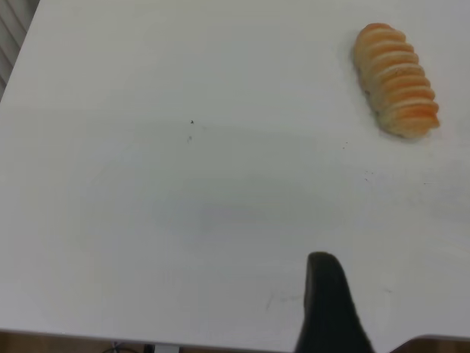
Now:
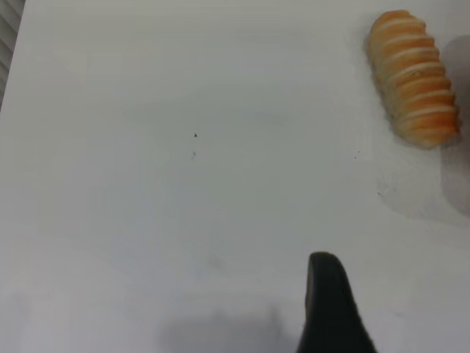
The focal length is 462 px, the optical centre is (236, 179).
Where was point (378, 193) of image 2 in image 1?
[365, 178]
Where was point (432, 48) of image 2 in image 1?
[412, 53]
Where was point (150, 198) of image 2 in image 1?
[143, 174]
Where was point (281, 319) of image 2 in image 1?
[271, 290]
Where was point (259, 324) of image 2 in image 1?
[248, 295]
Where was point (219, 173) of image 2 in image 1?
[212, 155]
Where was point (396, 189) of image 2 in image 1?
[382, 176]
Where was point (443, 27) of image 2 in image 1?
[420, 44]
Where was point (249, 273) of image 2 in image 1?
[239, 246]
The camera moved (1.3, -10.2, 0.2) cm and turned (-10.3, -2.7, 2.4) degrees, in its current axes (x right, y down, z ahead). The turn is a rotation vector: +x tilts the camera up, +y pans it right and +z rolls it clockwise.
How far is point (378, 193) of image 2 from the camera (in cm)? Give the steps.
Same point in image 1: (365, 178)
Lens distortion: small
Without the rotation = (365, 178) rotated by (10.3, 2.7, -2.4) degrees = (389, 87)
Disparity in y = 87 − 193 = -106 px
Pixels from centre = 87 − 179 = -92 px
Depth = (focal length × move down − pixels from centre × move ahead) ÷ disparity = (462 × (-10.2) − (-92) × 0.2) ÷ (-106) = (-4712.4 − (-18.4)) ÷ (-106) = -4694 ÷ (-106) = 44.3 cm
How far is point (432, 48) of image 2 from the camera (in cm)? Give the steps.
Same point in image 1: (412, 53)
Lens distortion: small
Without the rotation = (412, 53) rotated by (10.3, 2.7, -2.4) degrees = (443, -54)
Disparity in y = -54 − 48 = -102 px
Pixels from centre = -54 − 179 = -233 px
Depth = (focal length × move down − pixels from centre × move ahead) ÷ disparity = (462 × (-10.2) − (-233) × 0.2) ÷ (-102) = (-4712.4 − (-46.6)) ÷ (-102) = -4665.8 ÷ (-102) = 45.7 cm
